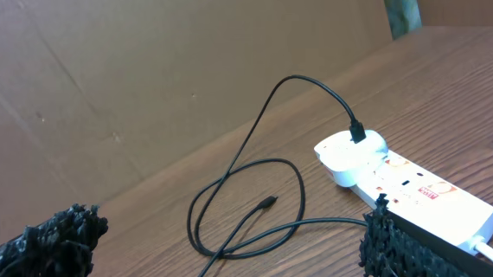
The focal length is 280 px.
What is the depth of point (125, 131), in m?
0.607
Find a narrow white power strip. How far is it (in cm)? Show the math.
Location: (368, 168)
Edges: (325, 139), (487, 242)
Apparent size = sqrt((487 - 325)**2 + (242 - 139)**2) = 192 px
True size ~ 20.3 cm
Distance from the camera = focal length * true size / apparent size = 280 * 20.3 / 192 = 29.6 cm
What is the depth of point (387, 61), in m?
0.574
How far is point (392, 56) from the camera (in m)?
0.583
